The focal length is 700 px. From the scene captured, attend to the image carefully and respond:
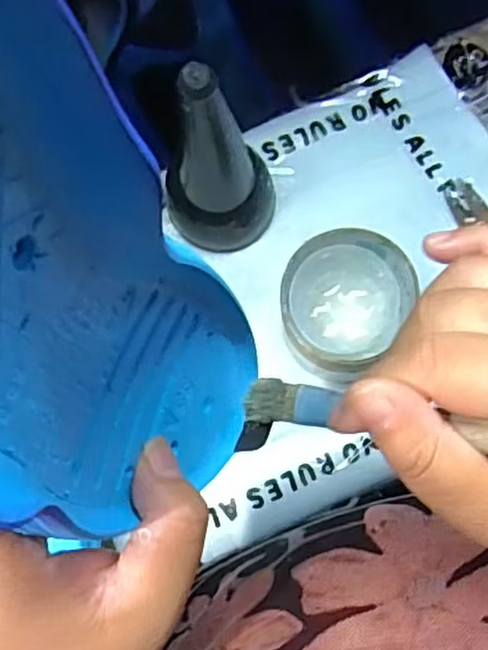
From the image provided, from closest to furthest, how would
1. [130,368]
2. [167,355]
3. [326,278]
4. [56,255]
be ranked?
[56,255] < [130,368] < [167,355] < [326,278]

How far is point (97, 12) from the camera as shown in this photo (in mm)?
539

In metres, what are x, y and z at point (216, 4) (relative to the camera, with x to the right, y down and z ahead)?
(-0.017, -0.240, 0.578)

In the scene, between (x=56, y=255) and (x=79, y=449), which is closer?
(x=56, y=255)

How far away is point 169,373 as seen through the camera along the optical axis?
0.761 ft

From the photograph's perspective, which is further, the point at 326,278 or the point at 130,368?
the point at 326,278

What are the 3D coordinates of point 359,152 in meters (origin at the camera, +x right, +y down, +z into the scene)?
(0.080, -0.116, 0.491)

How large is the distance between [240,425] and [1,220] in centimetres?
16.1

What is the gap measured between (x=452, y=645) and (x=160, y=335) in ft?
0.510

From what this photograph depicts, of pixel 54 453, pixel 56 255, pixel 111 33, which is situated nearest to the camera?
pixel 56 255

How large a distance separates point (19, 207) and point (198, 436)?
14.0cm

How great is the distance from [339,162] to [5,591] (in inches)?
14.71

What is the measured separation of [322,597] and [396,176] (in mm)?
308

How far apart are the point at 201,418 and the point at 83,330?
3.62 inches

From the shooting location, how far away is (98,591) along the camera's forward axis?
0.208 metres

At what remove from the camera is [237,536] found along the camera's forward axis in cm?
43.1

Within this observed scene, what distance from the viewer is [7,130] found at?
120 millimetres

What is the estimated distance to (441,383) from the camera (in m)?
0.192

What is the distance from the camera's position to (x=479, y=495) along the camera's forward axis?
19.2 cm

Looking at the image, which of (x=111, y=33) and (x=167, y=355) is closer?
(x=167, y=355)

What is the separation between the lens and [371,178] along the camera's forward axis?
0.488 m

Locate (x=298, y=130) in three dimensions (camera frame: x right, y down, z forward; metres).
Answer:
(0.039, -0.129, 0.494)

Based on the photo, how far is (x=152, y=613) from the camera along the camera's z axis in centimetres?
21.1
